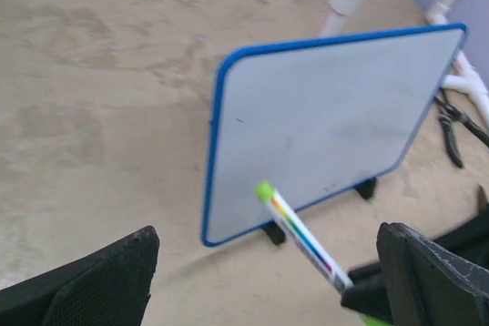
[request] Is the separation between the blue-framed whiteboard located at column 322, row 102 and the tool tip below 40 cm?
[reply] Yes
[request] how far the marker located at column 285, row 217 from gripper fingers
(Unit: cm) Tell me briefly.
[reply] I estimate 6.0 cm.
